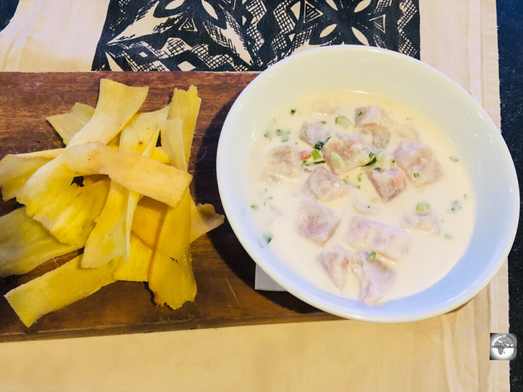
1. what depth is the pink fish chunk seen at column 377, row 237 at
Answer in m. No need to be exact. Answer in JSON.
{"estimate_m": 0.31}
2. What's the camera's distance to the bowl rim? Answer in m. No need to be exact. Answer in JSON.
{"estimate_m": 0.27}
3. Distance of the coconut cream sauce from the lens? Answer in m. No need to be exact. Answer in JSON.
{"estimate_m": 0.32}
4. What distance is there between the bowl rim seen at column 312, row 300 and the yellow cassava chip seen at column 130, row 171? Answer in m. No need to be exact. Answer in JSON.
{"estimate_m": 0.13}
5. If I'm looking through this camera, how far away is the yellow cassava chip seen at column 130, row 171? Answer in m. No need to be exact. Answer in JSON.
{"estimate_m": 0.31}
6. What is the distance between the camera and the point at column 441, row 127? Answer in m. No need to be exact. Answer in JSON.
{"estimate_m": 0.36}
